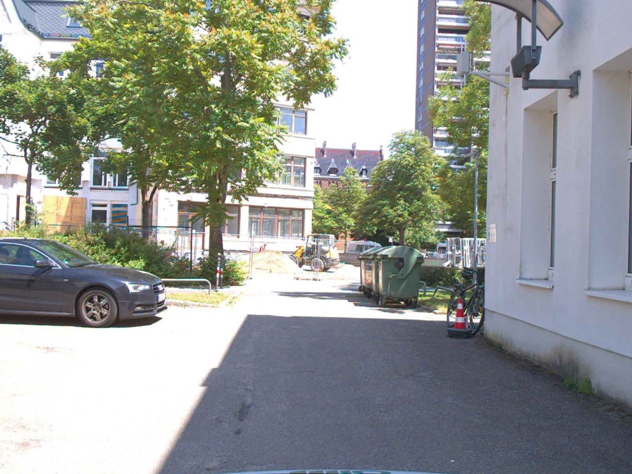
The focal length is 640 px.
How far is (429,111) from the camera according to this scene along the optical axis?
75.9 ft

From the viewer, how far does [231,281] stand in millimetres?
21760

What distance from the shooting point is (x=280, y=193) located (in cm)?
5230

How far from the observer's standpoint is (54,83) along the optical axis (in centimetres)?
2118

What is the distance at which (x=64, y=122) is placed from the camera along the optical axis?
20889 mm

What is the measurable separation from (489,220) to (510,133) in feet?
4.75

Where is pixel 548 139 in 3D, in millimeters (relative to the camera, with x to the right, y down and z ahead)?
(3213, -1282, 8845)

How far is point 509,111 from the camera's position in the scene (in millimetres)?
9477

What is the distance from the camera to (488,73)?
950 centimetres

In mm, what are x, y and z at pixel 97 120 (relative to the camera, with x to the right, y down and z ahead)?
(-7305, -3709, 21201)

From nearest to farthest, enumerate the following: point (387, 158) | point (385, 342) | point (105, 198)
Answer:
1. point (385, 342)
2. point (105, 198)
3. point (387, 158)

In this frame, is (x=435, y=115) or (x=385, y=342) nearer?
(x=385, y=342)

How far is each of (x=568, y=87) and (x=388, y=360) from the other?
382cm

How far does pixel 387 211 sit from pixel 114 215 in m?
25.2

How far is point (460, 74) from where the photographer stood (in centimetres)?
957

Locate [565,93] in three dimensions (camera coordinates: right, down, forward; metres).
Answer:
(2.95, -1.62, 7.59)

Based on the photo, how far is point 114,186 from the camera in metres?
52.6

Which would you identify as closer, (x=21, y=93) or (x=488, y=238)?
(x=488, y=238)

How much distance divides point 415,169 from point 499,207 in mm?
53378

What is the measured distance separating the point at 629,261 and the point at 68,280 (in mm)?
8176

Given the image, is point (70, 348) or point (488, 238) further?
point (488, 238)

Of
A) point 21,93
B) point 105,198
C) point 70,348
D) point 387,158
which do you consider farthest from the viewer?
point 387,158

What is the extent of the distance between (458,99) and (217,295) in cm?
1216
